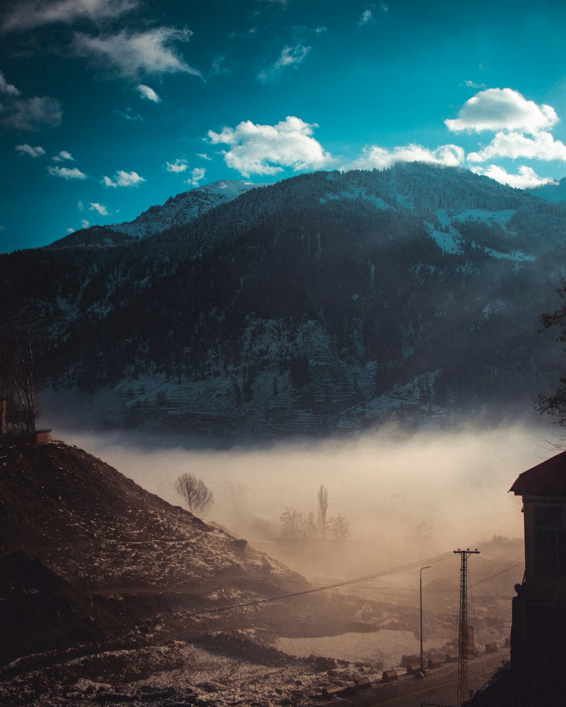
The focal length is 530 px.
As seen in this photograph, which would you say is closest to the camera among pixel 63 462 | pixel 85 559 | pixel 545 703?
pixel 545 703

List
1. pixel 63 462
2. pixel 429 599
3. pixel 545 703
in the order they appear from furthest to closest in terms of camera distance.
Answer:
pixel 429 599, pixel 63 462, pixel 545 703

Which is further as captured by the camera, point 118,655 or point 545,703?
point 118,655

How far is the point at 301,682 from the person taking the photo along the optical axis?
36.6 metres

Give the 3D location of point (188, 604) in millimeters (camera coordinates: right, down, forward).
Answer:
(-8297, 22100, 46969)

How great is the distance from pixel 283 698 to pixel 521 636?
83.4 feet

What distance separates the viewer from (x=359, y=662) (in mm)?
41875

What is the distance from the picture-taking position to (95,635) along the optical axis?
126 feet

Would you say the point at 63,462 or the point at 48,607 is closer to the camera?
the point at 48,607

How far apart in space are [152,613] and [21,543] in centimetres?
1234

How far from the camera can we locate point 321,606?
179 ft

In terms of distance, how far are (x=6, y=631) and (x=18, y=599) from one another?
8.19ft

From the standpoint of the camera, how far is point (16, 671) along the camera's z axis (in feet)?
108

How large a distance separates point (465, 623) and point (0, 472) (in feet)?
134

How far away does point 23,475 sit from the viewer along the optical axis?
5047cm

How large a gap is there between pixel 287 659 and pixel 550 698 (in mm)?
32544

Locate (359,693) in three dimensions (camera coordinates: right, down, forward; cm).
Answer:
(500, 2214, 3475)

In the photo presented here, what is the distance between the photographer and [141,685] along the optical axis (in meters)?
33.8

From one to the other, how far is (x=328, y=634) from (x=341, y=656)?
17.5 feet

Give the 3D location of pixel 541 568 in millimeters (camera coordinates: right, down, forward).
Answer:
(6716, 5571, 13836)

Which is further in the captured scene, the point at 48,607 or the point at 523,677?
the point at 48,607

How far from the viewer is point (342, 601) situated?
189ft

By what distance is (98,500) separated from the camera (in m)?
54.2
